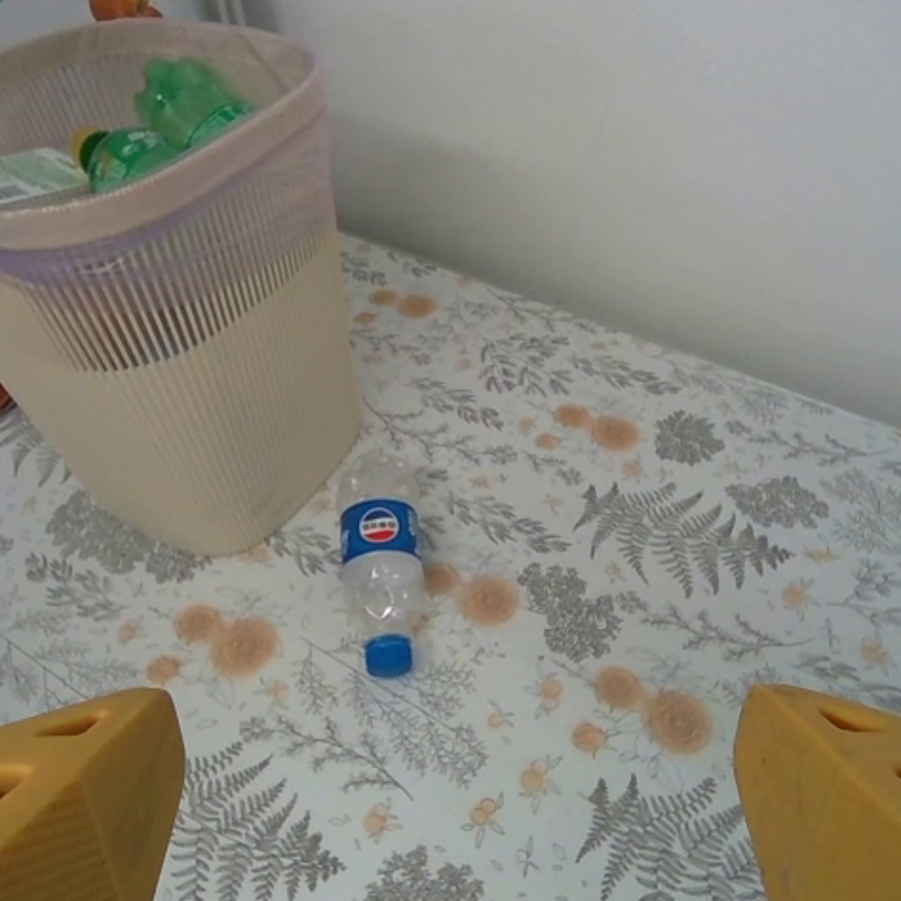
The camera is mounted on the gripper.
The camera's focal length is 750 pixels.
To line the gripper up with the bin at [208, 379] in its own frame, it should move 14.9 cm left and 8.8 cm down.
